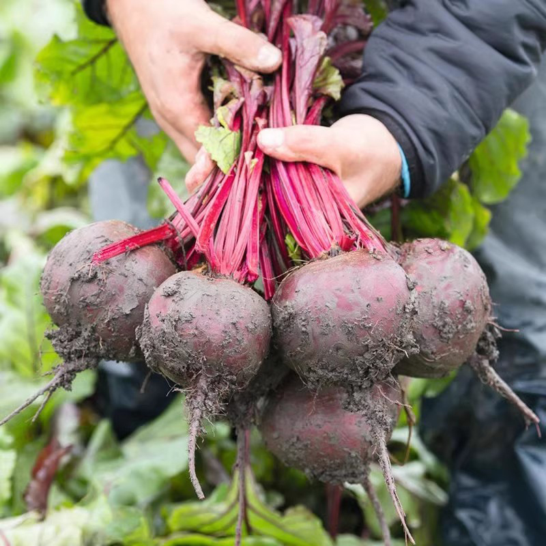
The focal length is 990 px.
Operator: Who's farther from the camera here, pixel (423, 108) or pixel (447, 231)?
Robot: pixel (447, 231)
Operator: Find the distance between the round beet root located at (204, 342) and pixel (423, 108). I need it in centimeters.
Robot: Best guess: 24.9 cm.
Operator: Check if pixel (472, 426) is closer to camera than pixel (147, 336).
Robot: Nope
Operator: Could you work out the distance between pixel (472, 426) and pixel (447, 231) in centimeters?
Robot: Looks like 20.5 cm.
